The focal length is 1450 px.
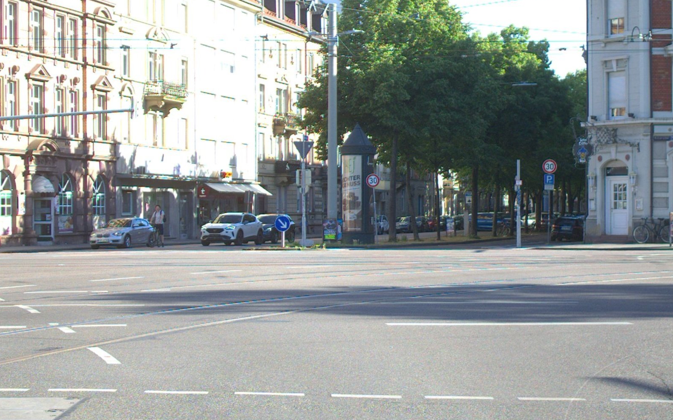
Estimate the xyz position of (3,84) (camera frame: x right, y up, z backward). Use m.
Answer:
(-14.79, 5.55, -64.53)

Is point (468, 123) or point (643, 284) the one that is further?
point (468, 123)

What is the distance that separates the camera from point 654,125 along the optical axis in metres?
57.7

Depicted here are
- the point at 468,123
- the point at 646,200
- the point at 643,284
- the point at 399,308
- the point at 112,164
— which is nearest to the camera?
the point at 399,308

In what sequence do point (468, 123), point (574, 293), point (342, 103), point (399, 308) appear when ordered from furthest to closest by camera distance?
point (468, 123), point (342, 103), point (574, 293), point (399, 308)

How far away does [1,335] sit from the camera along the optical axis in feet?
50.5

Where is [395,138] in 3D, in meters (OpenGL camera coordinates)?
(2.94, 3.60, -73.15)

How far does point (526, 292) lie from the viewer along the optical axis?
2262 centimetres

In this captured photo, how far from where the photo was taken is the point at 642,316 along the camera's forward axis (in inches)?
724

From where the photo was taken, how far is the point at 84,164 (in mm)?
71748

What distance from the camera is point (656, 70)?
5763 cm

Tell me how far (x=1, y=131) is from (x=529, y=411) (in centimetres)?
5628

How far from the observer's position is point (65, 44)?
7029 cm

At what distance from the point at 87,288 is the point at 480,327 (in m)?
8.77

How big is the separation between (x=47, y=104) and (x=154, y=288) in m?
46.5

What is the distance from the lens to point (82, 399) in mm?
10431

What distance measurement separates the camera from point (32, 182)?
67070mm

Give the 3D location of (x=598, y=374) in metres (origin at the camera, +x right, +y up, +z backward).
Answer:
(2.26, -1.41, -12.49)

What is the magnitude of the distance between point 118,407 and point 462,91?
59670 mm

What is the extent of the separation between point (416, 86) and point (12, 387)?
59269 mm

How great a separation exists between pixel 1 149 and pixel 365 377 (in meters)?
54.0

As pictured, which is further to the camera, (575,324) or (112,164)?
(112,164)

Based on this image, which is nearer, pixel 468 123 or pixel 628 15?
pixel 628 15
